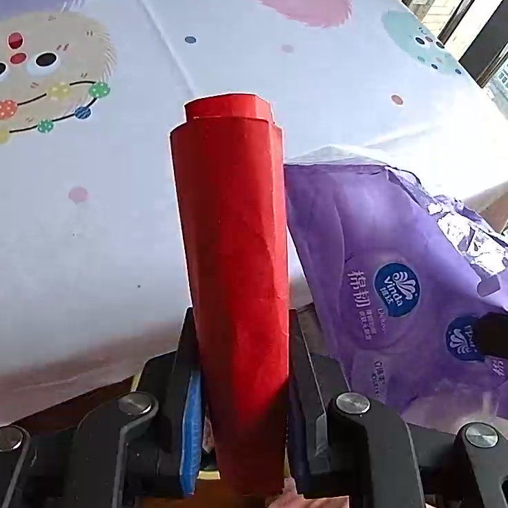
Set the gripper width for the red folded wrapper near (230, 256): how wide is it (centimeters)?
2.0 centimetres.
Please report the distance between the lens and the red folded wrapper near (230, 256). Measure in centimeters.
8.2 centimetres.
